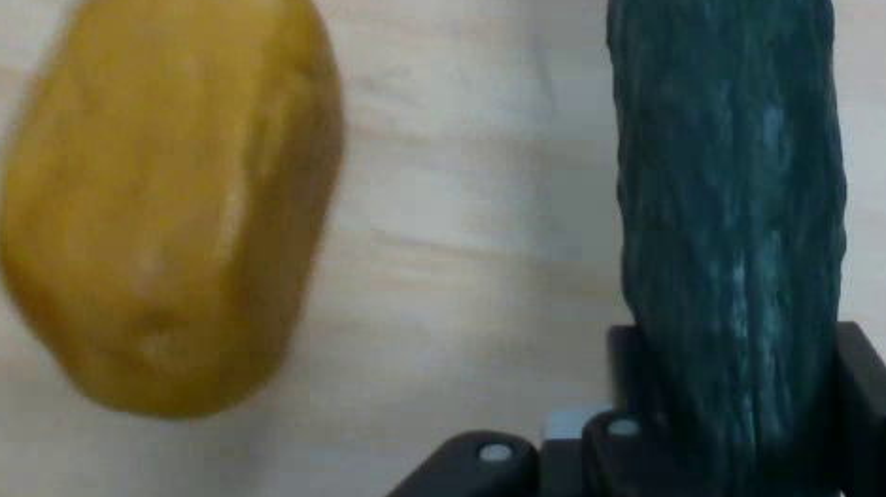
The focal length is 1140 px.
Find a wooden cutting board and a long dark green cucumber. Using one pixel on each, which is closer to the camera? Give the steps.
Wooden cutting board: pixel (458, 299), depth: about 23.2 cm
Long dark green cucumber: pixel (720, 148), depth: about 16.9 cm
Compare the depths: 16.9 < 23.2
Closer: long dark green cucumber
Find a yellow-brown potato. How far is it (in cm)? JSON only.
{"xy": [170, 182], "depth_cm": 19.7}
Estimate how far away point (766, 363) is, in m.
0.167
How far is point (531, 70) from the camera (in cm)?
24.0
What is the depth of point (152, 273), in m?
0.197
